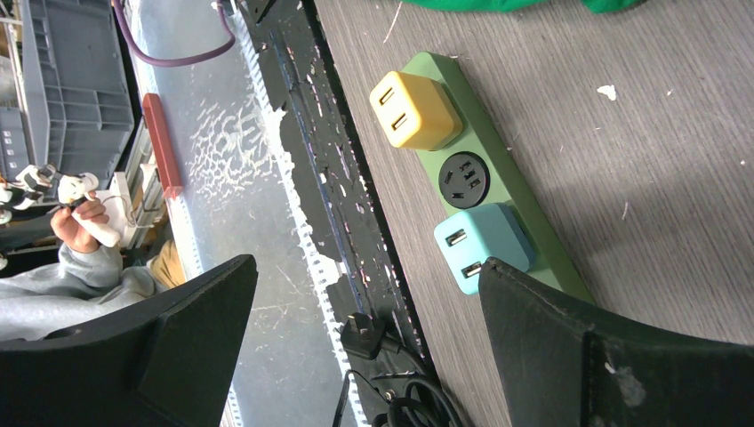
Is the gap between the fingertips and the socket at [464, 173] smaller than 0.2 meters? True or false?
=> True
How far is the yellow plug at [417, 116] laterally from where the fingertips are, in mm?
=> Right by 28 millimeters
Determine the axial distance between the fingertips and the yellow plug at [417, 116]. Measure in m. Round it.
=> Roughly 0.09 meters
